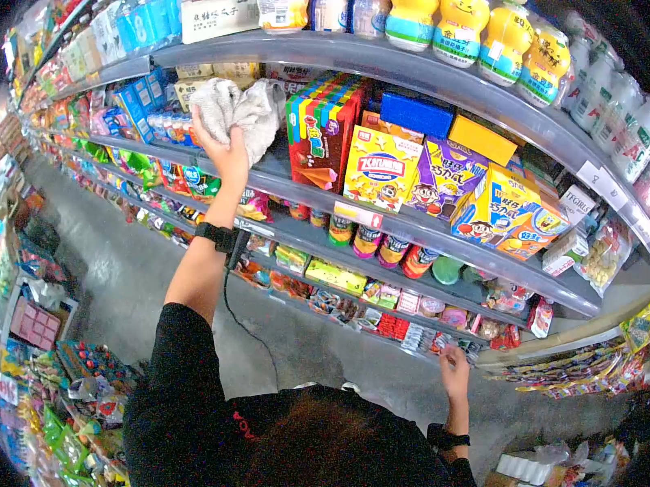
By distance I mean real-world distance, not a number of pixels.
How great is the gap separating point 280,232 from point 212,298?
0.414 metres

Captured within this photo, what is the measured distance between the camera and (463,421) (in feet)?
1.090

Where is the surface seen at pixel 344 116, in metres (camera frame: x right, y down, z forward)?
(0.028, -0.179, 0.320)

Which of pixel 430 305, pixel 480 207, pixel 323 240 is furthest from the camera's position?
pixel 430 305

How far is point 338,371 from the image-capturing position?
1.172m

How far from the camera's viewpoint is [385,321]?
3.495 ft

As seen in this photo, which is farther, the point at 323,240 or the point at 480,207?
the point at 323,240

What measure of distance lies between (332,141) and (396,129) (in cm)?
10.8

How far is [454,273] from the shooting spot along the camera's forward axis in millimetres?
634

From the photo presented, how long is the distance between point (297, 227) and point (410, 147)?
45.2 cm

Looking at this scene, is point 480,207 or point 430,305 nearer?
point 480,207

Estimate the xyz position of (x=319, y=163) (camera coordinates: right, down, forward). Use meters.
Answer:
(-0.009, -0.137, 0.413)

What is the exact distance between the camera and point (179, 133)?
1.661ft

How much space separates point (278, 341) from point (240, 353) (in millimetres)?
246

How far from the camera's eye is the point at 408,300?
912mm

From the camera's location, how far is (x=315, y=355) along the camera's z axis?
1.206 m

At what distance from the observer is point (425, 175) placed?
0.382 m

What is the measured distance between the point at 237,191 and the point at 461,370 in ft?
1.721

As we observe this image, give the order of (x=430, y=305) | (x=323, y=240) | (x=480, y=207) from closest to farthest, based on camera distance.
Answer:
(x=480, y=207), (x=323, y=240), (x=430, y=305)

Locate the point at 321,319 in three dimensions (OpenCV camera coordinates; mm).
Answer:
(-16, 369, 1171)

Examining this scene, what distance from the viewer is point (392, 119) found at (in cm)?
33.5

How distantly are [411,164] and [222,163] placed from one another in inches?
11.10
